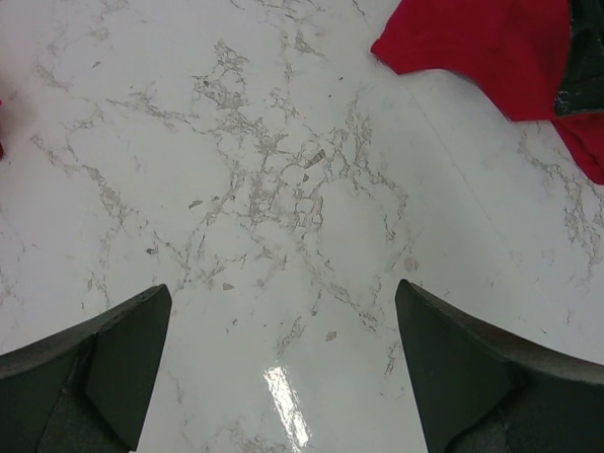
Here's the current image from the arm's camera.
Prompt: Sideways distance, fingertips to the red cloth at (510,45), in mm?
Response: 210 to the right

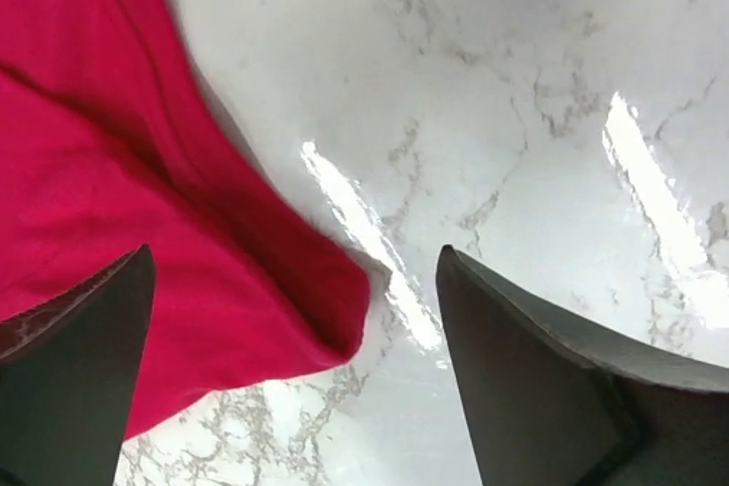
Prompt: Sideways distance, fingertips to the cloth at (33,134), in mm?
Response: 111 to the left

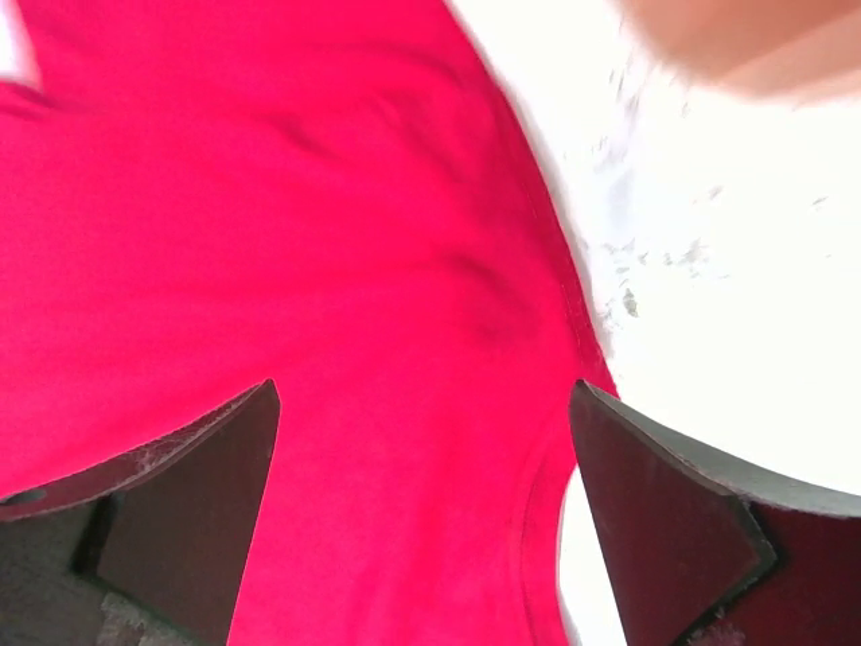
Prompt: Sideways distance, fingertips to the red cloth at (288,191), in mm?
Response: 63 to the left

